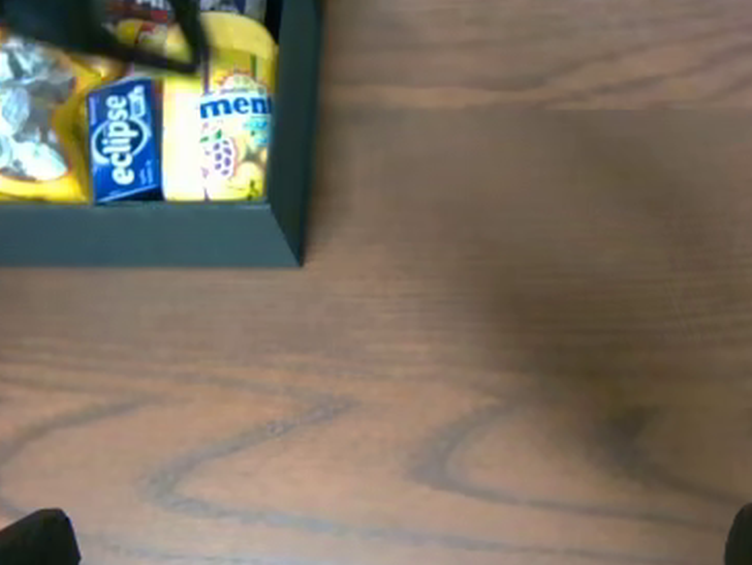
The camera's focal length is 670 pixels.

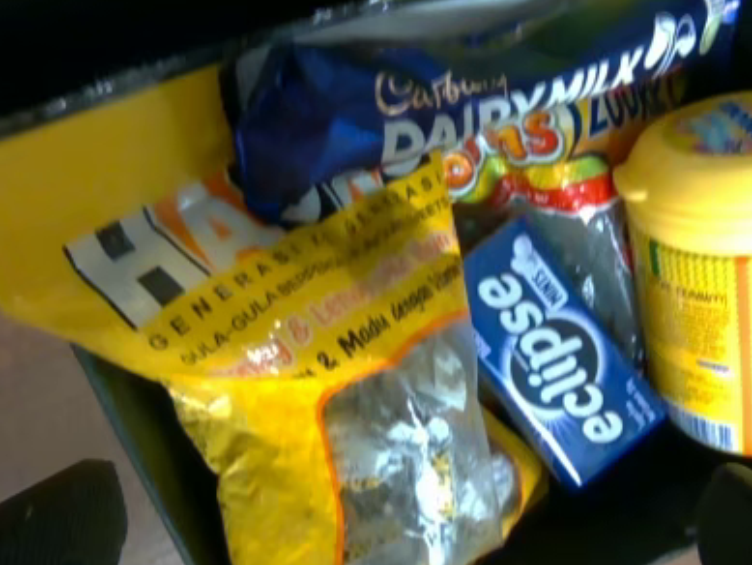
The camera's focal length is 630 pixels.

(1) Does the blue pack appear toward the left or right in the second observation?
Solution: right
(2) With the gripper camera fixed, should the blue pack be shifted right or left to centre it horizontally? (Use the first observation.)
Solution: right
